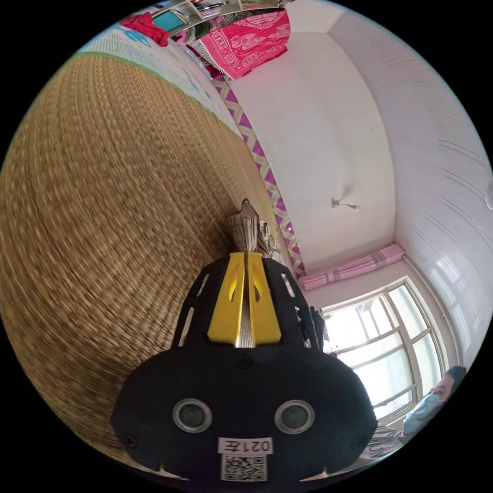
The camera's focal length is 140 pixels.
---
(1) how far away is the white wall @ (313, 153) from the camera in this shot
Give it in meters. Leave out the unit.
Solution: 2.01
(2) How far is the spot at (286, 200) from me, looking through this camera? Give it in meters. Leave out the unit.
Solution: 2.61
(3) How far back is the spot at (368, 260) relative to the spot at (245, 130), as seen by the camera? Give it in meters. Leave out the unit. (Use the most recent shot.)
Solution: 0.87
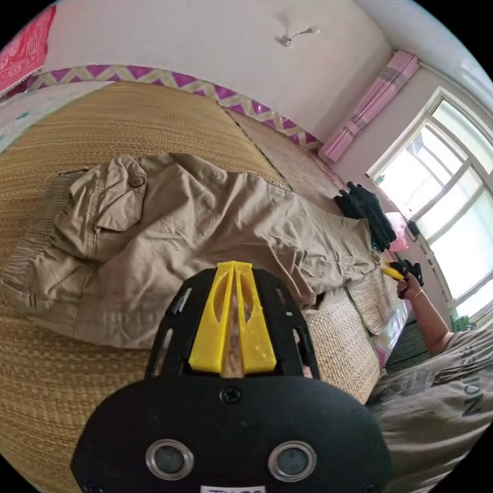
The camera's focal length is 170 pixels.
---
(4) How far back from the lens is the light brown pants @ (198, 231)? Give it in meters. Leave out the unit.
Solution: 0.39
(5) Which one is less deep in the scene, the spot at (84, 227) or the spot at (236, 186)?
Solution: spot at (84, 227)
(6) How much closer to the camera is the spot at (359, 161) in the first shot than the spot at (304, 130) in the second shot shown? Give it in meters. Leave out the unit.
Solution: 0.56
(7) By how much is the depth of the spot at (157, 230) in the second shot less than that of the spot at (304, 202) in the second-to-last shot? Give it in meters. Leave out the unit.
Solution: 2.28
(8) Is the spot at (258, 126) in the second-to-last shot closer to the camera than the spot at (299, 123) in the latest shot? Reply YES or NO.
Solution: YES
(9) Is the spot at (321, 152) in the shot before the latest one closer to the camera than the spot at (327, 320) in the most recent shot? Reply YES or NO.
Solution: NO
